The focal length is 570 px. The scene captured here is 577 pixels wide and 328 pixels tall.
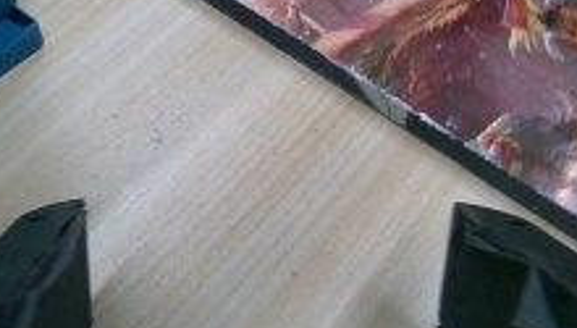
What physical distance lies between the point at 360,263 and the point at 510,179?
0.132 ft

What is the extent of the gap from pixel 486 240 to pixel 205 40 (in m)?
0.086

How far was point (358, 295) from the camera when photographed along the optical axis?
112mm

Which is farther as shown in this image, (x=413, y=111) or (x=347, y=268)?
(x=413, y=111)

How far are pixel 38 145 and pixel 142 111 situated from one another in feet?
0.080

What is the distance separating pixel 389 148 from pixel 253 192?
0.034m

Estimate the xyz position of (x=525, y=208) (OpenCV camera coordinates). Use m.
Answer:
(0.052, 0.010, 0.132)

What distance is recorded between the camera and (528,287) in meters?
0.077

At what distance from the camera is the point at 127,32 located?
141mm

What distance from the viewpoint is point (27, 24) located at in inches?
5.22

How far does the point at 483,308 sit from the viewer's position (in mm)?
86

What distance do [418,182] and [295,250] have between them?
0.110ft

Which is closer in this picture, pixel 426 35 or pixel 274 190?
pixel 274 190

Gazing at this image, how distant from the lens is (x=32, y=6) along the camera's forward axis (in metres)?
0.140

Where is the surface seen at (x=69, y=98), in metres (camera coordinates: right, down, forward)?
(-0.050, -0.015, 0.127)

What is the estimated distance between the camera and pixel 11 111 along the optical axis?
0.123m

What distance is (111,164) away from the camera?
0.119 metres

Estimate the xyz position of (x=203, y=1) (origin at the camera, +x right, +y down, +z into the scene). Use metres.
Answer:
(-0.023, -0.042, 0.151)

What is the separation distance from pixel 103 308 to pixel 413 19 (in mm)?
102

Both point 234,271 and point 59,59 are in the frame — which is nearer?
point 234,271

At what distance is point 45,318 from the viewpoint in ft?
0.222
